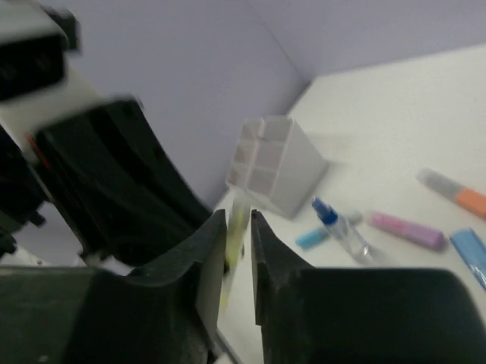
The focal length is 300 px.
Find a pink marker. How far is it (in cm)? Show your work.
Location: (426, 236)
Endpoints: (365, 218), (445, 242)
Apparent size = √((445 − 365)² + (242 − 218)²) = 84 px
Physical size ≈ 11.3 cm
Depth = focal length × physical size ÷ apparent size = 300 × 11.3 ÷ 84 = 40.4 cm
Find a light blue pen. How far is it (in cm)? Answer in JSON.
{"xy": [313, 238], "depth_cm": 50.0}
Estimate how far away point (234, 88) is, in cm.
85.6
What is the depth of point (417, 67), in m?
0.615
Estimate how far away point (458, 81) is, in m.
0.515
